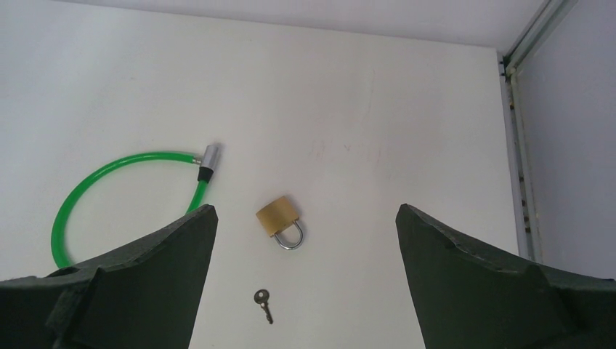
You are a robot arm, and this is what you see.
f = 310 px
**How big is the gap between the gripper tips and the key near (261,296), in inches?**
Approx. 11.7 in.

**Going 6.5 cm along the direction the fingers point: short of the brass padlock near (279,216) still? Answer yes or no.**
Yes.

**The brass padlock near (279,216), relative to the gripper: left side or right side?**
Left.

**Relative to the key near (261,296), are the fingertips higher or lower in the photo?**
Higher.

